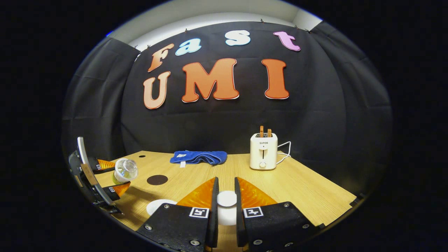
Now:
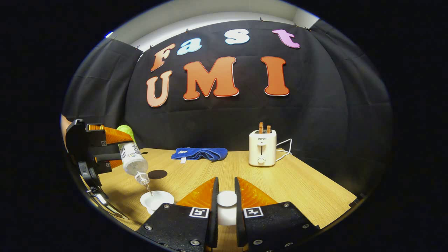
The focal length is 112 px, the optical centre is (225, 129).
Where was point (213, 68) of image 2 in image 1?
[213, 70]
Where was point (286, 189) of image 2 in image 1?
[288, 191]
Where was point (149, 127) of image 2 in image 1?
[147, 129]
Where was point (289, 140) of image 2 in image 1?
[288, 142]
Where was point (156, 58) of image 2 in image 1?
[154, 58]
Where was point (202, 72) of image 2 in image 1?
[201, 73]
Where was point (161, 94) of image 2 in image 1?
[158, 96]
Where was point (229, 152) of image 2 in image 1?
[229, 155]
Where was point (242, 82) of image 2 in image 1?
[242, 84]
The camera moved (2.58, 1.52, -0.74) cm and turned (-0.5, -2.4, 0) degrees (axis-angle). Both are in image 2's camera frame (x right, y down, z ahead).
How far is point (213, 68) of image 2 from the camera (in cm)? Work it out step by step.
Match in image 1: (213, 70)
Lens distortion: too large to triangulate
Depth ≈ 64.9 cm
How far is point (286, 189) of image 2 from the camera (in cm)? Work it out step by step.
Match in image 1: (288, 191)
Lens distortion: too large to triangulate
Depth ≈ 26.0 cm
